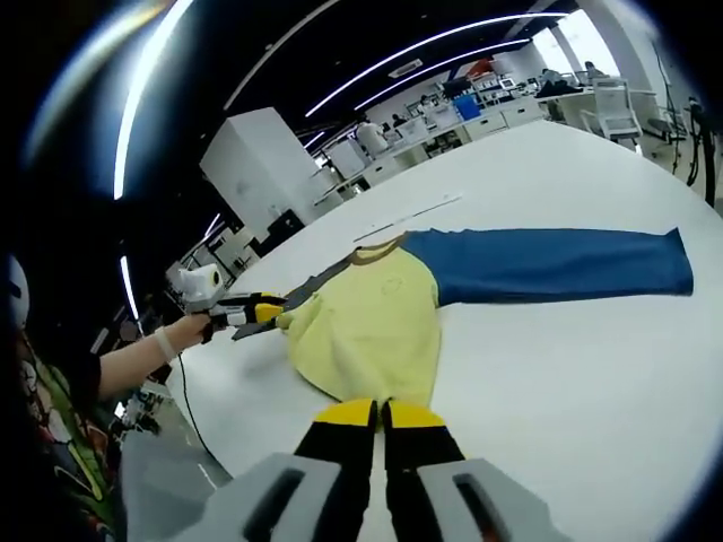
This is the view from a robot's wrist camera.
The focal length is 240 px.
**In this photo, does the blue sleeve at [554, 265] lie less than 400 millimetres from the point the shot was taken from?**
yep

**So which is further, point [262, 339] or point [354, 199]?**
Point [354, 199] is further away.

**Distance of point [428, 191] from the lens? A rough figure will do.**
Looks like 577 millimetres.

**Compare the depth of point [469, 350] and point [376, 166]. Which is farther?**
I'd go with point [376, 166].

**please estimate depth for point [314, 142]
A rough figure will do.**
The camera is 5302 millimetres from point [314, 142].

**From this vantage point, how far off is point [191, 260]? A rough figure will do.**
About 4738 millimetres.

